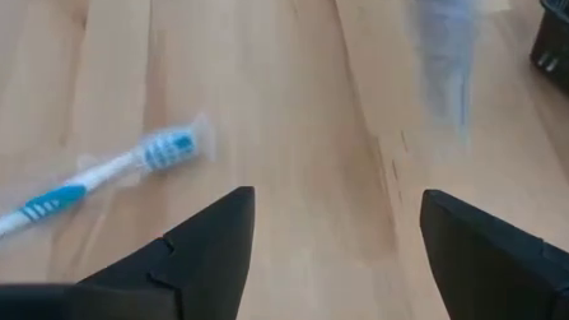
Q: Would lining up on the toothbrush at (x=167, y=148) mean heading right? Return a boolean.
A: False
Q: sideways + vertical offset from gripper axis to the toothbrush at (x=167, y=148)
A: Left: 9.1 cm; down: 3.6 cm
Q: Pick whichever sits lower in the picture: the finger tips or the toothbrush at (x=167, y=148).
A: The finger tips
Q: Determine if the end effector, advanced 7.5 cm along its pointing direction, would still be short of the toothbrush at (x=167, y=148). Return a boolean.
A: True
